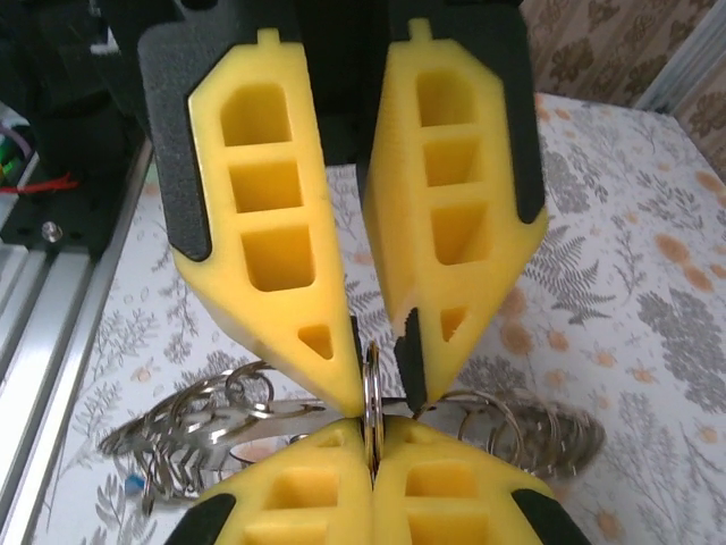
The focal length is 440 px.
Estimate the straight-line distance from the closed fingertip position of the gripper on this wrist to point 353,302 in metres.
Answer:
0.268

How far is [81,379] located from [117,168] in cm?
18.4

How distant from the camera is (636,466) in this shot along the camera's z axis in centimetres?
32.8

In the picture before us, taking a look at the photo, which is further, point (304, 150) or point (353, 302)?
point (353, 302)

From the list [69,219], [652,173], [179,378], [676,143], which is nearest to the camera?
[179,378]

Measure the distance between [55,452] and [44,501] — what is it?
0.026 meters

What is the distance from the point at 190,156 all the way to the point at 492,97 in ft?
0.174

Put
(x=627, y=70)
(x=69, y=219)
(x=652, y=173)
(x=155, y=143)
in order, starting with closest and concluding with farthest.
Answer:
(x=155, y=143)
(x=69, y=219)
(x=652, y=173)
(x=627, y=70)

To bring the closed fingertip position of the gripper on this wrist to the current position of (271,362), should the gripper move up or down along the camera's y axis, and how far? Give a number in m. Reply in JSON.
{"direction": "up", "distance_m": 0.020}

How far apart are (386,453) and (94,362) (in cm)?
28.5

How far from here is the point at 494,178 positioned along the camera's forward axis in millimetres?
78

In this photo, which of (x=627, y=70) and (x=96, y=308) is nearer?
(x=96, y=308)

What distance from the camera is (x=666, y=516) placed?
310 mm

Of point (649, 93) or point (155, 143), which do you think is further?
point (649, 93)

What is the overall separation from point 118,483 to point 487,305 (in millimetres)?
269

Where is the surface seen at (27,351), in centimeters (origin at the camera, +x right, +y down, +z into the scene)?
(-22.2, 5.2, 28.7)

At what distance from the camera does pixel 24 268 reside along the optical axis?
1.046ft

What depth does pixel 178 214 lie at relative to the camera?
0.229 ft

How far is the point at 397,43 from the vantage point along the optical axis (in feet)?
0.251

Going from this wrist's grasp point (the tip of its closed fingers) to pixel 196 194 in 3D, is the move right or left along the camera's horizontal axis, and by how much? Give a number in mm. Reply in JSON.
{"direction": "left", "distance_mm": 28}

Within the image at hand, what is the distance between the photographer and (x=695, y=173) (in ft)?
1.947

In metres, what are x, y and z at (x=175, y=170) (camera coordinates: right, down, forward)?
(-0.030, -0.016, 0.070)

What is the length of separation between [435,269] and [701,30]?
0.827m

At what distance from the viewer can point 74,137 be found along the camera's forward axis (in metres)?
0.330

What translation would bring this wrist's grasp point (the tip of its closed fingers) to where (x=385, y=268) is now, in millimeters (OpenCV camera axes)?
(3, -36, 9)

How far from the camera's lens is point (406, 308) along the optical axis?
0.276 ft

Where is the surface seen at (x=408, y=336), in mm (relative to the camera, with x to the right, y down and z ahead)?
(8, 12, 81)
